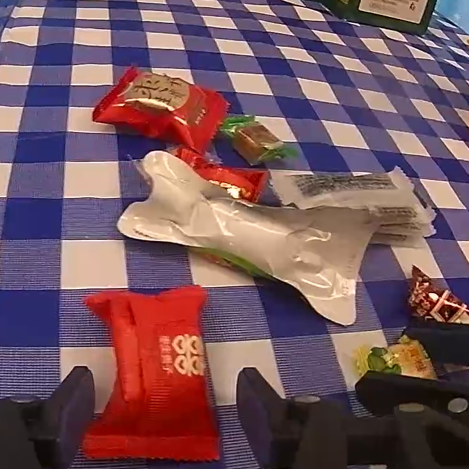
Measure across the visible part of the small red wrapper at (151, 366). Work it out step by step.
True span ≈ 5.7 cm
Edges: (151, 295), (151, 458)
Span in the image = 458 - 295 = 163 px
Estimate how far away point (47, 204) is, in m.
0.228
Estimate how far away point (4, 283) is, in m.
0.195
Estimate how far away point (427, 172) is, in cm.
29.7
